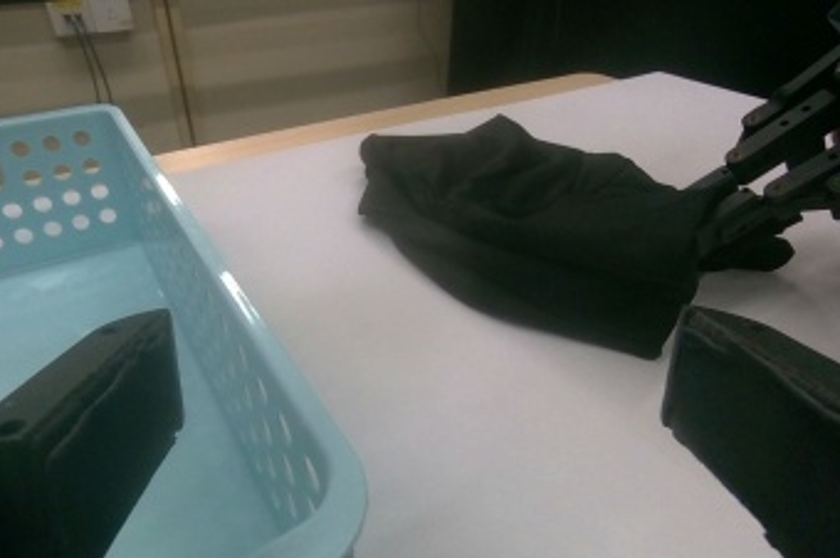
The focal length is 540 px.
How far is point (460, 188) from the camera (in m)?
0.338
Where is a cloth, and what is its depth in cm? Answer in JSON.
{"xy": [537, 225], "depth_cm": 28.4}
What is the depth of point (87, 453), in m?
0.068
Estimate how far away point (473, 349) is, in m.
0.259
